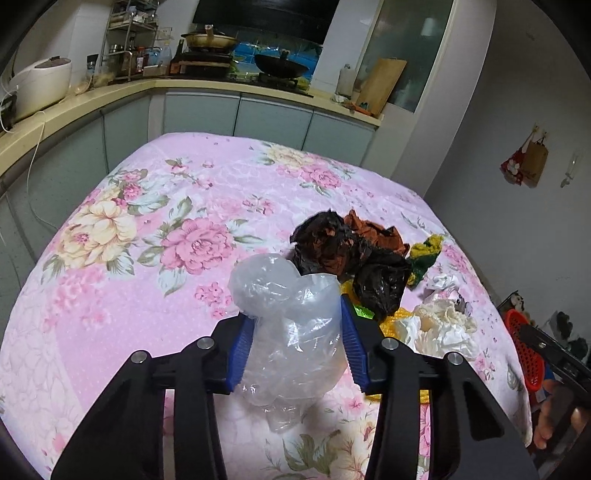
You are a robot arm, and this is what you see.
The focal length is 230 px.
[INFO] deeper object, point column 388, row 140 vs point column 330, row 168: point column 388, row 140
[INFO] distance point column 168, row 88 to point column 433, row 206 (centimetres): 262.8
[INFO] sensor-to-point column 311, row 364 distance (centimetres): 10.3
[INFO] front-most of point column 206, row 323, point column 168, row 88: point column 206, row 323
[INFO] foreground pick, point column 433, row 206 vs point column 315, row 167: point column 315, row 167
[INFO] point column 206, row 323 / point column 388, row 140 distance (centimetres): 118.8
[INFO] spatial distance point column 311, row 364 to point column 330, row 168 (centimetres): 40.6
